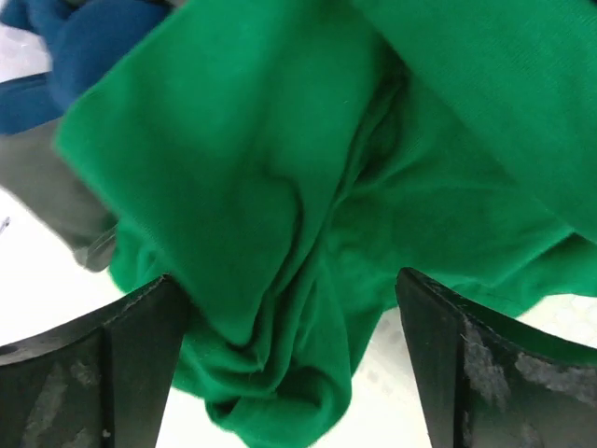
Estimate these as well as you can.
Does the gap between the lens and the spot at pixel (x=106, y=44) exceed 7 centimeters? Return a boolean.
true
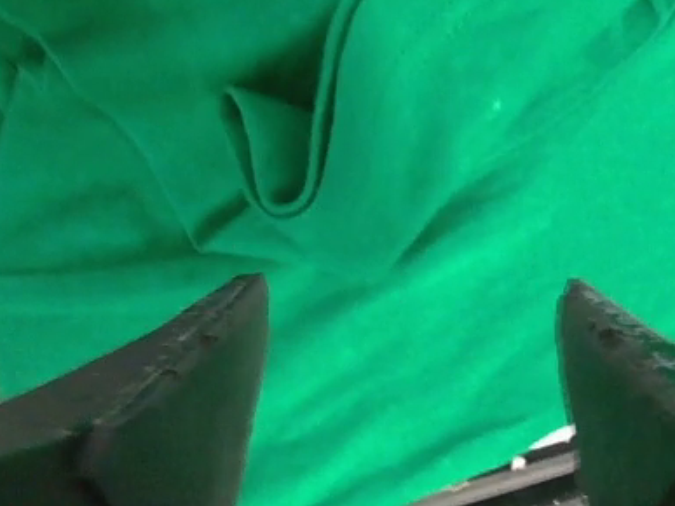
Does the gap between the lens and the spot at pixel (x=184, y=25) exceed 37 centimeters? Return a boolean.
false
